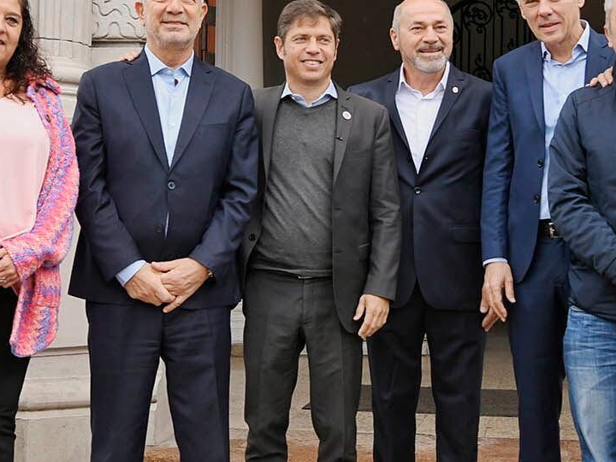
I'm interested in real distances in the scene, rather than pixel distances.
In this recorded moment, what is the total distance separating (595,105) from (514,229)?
0.54m

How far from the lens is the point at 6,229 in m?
4.16

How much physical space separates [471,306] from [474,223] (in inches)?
12.5

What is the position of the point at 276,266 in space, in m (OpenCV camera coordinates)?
(-0.12, 0.13, 4.72)

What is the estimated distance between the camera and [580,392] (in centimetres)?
447

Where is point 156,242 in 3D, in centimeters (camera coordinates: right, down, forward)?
(-53, 4, 447)

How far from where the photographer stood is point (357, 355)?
4789 millimetres

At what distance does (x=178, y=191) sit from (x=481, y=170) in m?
1.25

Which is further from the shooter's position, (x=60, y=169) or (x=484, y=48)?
(x=484, y=48)

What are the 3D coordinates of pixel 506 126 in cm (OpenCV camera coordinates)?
(72, -38, 486)

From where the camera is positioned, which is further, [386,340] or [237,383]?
[237,383]

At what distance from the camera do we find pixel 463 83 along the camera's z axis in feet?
16.7

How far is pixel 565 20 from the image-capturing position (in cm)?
479

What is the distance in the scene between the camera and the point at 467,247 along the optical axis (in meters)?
4.95

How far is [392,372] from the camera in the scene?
498 centimetres

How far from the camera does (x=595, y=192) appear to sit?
4470 mm

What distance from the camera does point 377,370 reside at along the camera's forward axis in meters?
5.02

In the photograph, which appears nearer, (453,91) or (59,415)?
(453,91)

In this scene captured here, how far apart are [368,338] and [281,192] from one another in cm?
64

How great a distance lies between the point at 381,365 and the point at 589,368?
0.85m

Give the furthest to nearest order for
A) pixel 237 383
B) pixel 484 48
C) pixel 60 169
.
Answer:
pixel 484 48, pixel 237 383, pixel 60 169

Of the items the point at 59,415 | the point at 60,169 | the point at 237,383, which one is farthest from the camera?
the point at 237,383

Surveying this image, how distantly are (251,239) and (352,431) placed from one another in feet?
2.66
